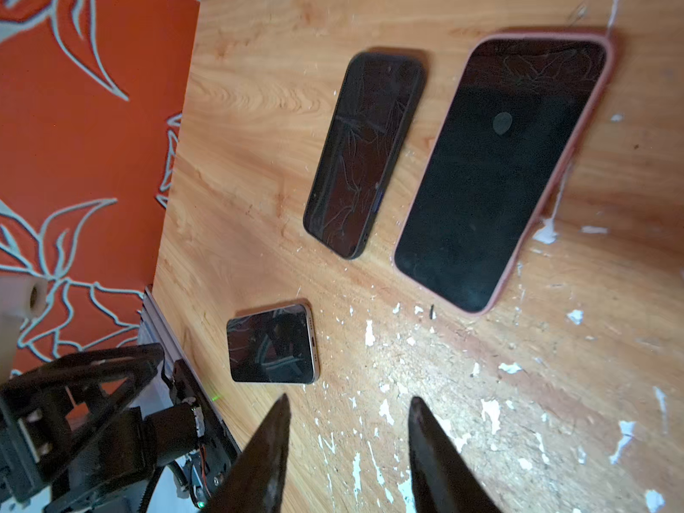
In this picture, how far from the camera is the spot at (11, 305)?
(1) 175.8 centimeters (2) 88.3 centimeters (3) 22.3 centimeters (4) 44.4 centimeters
3

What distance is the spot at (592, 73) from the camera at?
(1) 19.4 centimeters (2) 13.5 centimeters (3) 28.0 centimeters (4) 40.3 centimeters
2

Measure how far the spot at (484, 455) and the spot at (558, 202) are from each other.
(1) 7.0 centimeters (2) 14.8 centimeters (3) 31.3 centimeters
2

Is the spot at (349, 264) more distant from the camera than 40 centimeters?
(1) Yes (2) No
2

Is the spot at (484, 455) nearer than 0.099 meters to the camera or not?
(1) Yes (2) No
2

